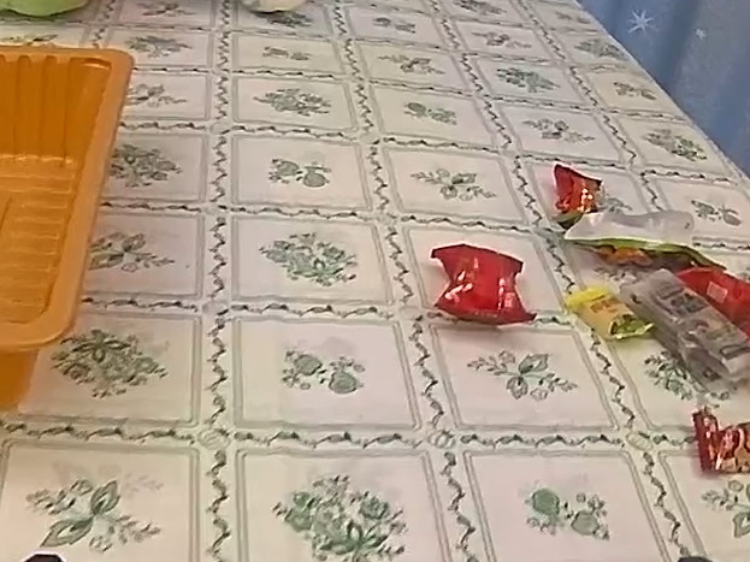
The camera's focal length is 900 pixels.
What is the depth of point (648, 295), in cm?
49.1
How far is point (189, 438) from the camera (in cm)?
38.3
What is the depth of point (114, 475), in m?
0.36
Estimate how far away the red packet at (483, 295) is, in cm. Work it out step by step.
Real span ≈ 4.2 cm
Edges: (481, 247), (485, 325)
Span in pixels = √((485 - 481)² + (325 - 247)²) = 78 px
Distance from the camera = focal length × real span / span in pixels = 900 × 4.2 / 78 = 48.5 cm
